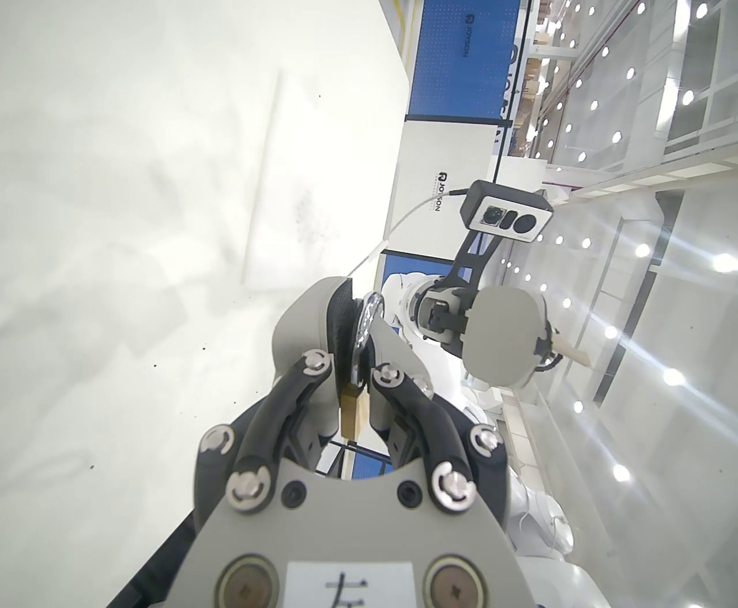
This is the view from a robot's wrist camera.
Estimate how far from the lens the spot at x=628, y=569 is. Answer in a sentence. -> It's about 3.26 m away.
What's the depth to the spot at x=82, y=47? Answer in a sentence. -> The depth is 0.11 m.
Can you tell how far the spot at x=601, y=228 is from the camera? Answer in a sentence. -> That's 4.68 m.
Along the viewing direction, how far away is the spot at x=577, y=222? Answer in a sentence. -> It's roughly 5.23 m from the lens.
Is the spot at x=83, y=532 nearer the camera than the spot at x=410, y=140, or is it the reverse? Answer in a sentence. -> That would be the spot at x=83, y=532.
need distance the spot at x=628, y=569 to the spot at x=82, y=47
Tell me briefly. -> About 6.31 m apart.
